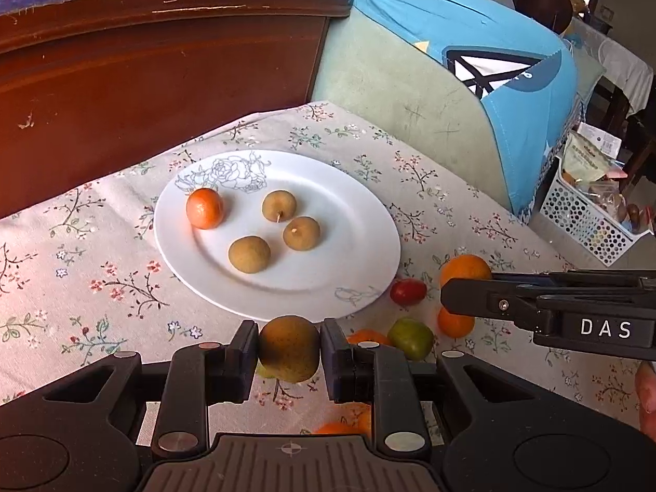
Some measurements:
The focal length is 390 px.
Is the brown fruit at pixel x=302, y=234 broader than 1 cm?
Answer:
Yep
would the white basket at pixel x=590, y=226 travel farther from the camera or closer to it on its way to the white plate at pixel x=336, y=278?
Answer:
Closer
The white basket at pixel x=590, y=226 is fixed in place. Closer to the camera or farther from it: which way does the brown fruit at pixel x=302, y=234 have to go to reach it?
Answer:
Farther
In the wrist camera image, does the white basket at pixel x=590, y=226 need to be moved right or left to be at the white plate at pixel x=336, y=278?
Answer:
Left
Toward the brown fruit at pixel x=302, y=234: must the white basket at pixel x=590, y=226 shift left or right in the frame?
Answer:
Left
